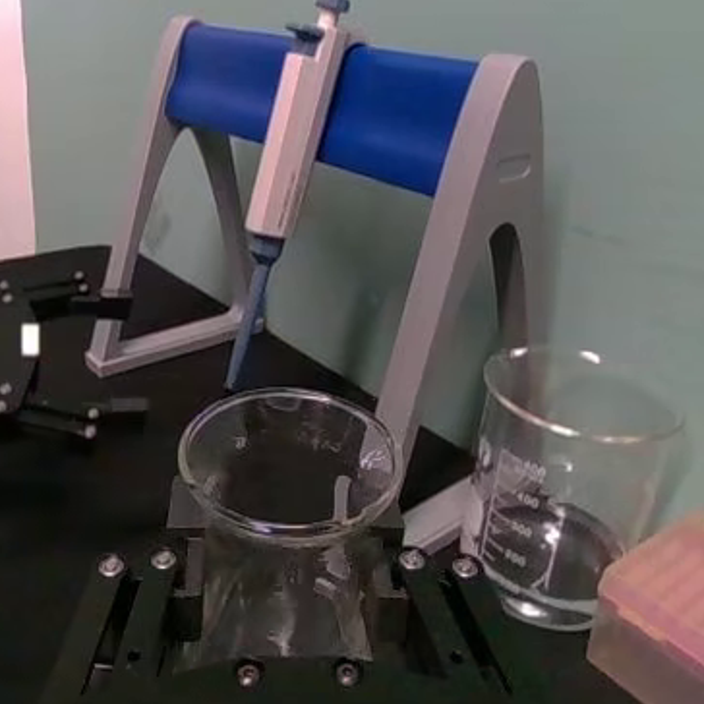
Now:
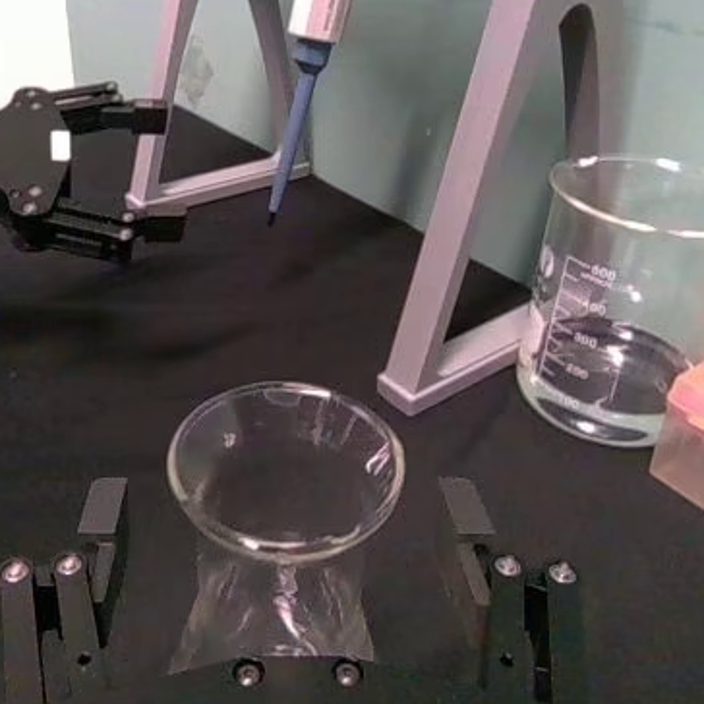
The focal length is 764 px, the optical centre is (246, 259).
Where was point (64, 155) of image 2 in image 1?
[34, 349]
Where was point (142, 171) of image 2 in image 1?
[102, 333]
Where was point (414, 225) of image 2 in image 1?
[366, 388]
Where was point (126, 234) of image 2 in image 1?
[91, 432]
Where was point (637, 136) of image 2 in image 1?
[563, 324]
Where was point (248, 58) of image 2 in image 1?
[206, 216]
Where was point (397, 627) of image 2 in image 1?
out of view
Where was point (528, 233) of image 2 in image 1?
[469, 403]
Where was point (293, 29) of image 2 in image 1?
[249, 226]
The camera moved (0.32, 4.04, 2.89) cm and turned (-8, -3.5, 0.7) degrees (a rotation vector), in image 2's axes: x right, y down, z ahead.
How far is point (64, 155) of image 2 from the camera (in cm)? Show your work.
Same point in image 1: (34, 349)
Lens distortion: small
Corrected for the turn = (34, 349) rotated by (8, 3.5, -0.7) degrees = (85, 244)
Disparity in y = 244 - 155 = 89 px
Pixels from centre = 244 - 259 = -15 px
Depth = (focal length * move down - pixels from centre * move ahead) / disparity = (764 * 4.04 - (-15) * 2.89) / 89 = (3086.56 - (-43.35)) / 89 = 3129.91 / 89 = 35.2 cm
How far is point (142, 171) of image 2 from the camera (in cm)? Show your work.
Same point in image 1: (102, 333)
Lens distortion: small
Corrected for the turn = (102, 333) rotated by (8, 3.5, -0.7) degrees = (151, 227)
Disparity in y = 227 - 171 = 56 px
Pixels from centre = 227 - 259 = -32 px
Depth = (focal length * move down - pixels from centre * move ahead) / disparity = (764 * 4.04 - (-32) * 2.89) / 56 = (3086.56 - (-92.48)) / 56 = 3179.04 / 56 = 56.8 cm
